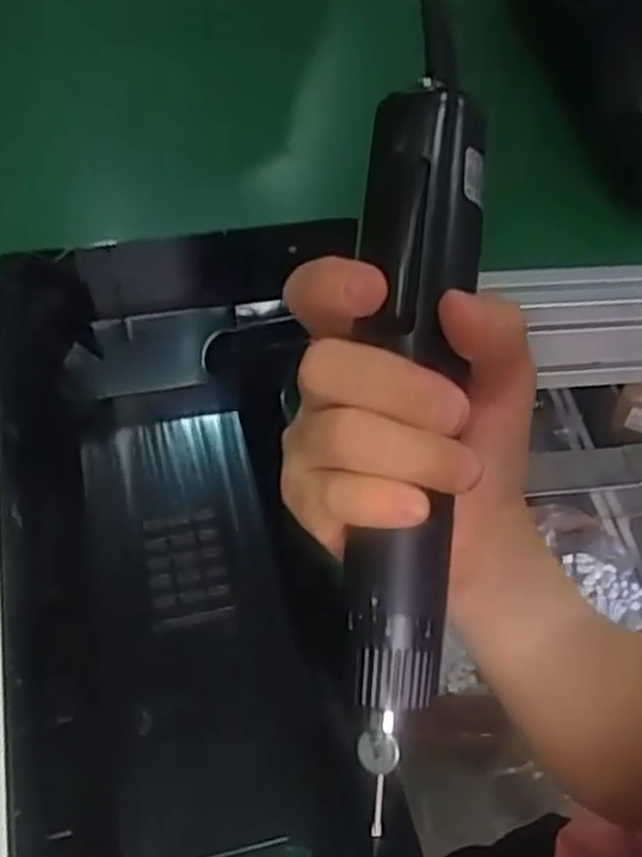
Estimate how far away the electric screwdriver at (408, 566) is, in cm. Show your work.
Edges: (449, 89), (376, 837)
Actual span across the line of sight ≈ 23.3 cm
Apparent span = √((449 − 376)² + (837 − 89)²) = 752 px
Focal length ≈ 810 px
Distance = focal length × actual span ÷ apparent span = 810 × 23.3 ÷ 752 = 25.1 cm
